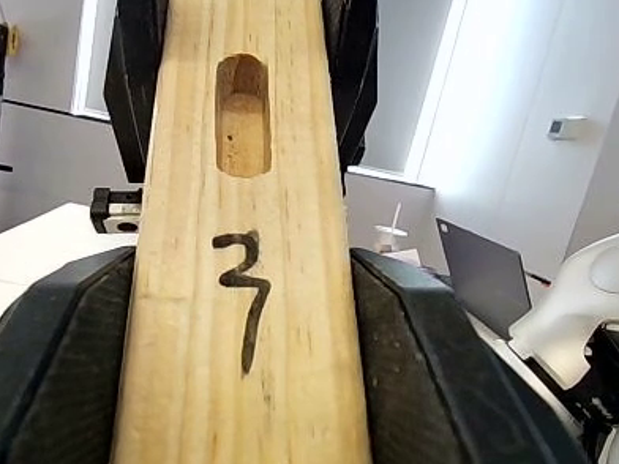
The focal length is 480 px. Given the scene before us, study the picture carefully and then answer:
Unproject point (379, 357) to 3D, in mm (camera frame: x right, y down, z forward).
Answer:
(11, 20, 78)

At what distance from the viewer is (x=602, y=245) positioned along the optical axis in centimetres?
34.2

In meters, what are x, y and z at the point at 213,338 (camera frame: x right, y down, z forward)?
(-0.016, 0.017, 0.076)

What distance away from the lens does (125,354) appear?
0.249ft

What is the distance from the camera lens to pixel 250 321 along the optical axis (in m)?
0.08

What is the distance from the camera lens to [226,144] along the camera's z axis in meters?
0.10

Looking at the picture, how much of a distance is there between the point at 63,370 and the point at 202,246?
30 millimetres

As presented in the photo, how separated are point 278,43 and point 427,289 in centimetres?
6.6

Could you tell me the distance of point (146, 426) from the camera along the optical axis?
0.07m

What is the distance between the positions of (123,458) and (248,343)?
0.96 inches

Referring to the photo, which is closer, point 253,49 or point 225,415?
point 225,415

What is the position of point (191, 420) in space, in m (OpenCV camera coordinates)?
(-0.018, 0.028, 0.071)

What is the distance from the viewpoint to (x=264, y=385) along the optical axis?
0.07 m

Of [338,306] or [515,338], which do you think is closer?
[338,306]

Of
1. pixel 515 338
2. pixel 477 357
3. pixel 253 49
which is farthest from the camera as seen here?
pixel 515 338

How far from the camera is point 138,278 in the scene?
0.262ft

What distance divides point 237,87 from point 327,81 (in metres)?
0.02

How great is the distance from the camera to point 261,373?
0.07 m

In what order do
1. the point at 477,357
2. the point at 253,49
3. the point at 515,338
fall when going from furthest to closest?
1. the point at 515,338
2. the point at 253,49
3. the point at 477,357

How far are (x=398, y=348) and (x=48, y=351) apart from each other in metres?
0.05

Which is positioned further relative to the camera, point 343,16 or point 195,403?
point 343,16

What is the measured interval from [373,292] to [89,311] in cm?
4.5

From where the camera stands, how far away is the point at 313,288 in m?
0.08
